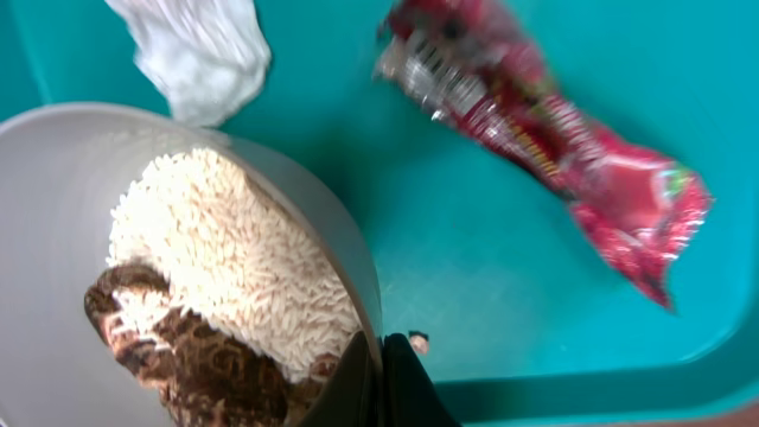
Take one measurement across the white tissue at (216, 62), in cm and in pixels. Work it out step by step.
Actual span ≈ 4.9 cm
Edges: (135, 62), (268, 62)
Span in the image = 268 - 135 = 133 px
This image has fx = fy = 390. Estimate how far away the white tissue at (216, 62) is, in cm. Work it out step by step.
Distance from the camera = focal length * actual span / span in the image = 390 * 4.9 / 133 = 14.4 cm
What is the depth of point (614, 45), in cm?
13.4
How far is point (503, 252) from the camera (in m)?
0.157
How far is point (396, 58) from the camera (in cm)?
13.8
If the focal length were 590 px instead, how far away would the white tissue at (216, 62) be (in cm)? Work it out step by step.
Distance from the camera = focal length * actual span / span in the image = 590 * 4.9 / 133 = 21.7 cm
